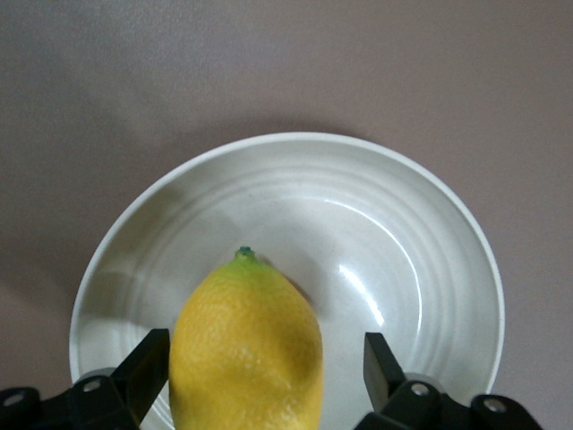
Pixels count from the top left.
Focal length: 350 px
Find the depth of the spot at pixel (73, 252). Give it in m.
0.162 m
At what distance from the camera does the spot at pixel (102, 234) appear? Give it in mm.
162 mm
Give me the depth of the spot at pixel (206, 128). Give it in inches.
6.2 in
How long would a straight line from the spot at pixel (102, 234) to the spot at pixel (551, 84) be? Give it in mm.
233 mm
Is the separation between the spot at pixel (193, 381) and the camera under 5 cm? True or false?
False
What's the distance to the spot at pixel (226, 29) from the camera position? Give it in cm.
15.1 cm
